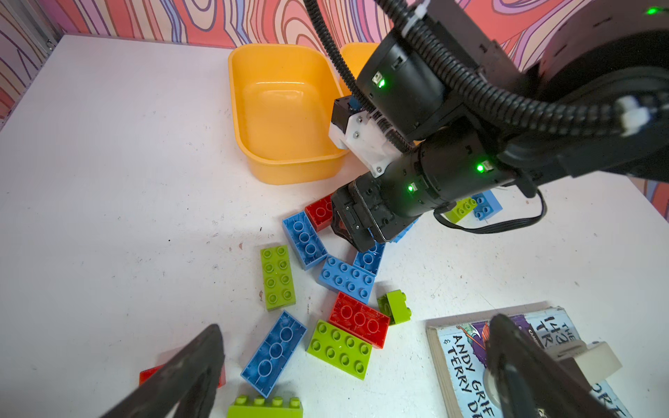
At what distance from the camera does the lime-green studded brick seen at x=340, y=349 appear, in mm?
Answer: roughly 243 millimetres
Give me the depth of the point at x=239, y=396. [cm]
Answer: roughly 20.6 centimetres
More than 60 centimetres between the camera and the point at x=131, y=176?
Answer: nope
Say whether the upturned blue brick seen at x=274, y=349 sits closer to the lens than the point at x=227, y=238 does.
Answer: yep
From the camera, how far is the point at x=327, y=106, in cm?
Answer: roughly 42.2 centimetres
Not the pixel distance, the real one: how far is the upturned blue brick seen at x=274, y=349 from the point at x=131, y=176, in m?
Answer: roughly 0.285 metres
